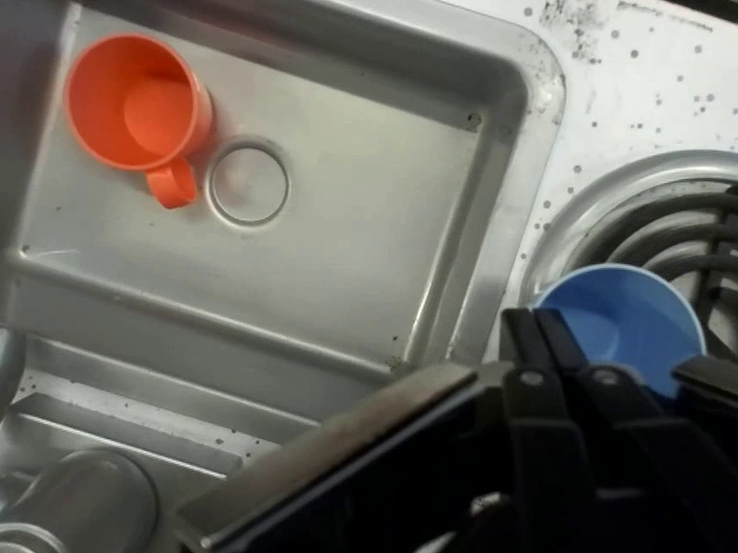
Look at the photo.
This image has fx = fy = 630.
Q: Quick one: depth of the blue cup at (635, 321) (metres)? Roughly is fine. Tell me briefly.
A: Estimated at 0.20 m.
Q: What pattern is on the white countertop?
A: Scattered dark grey speckles
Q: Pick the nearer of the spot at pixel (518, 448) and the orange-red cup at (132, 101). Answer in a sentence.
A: The nearer one is the spot at pixel (518, 448).
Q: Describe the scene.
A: A robot gripper is over a toy-like or compact kitchen setup with a metallic grey sink and a stove burner beside it. An orange cup lies in the sink, and a blue cup or bowl sits on the burner, partly hidden by the gripper. Part of a grey faucet-like fixture shows at the lower left.
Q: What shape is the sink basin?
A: Rectangular with rounded corners
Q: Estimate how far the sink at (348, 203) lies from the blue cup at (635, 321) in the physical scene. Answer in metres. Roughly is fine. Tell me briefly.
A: Somewhere around 0.16 m.
